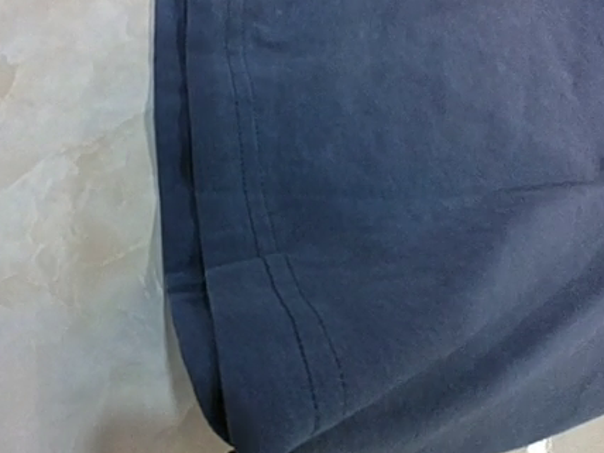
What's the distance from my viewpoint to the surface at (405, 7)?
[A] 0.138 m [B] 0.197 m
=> B
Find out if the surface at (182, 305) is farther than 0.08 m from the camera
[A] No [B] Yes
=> B
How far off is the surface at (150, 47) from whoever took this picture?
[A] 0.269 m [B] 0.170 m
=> B
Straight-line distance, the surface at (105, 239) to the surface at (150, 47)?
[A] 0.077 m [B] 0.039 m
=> A
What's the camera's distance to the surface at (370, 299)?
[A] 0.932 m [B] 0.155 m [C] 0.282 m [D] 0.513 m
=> B
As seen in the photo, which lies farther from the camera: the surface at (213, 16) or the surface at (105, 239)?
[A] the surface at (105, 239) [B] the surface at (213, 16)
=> B
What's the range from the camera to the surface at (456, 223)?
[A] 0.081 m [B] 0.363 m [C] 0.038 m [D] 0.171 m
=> D
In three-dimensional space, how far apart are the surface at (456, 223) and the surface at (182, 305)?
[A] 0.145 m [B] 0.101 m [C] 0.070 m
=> B
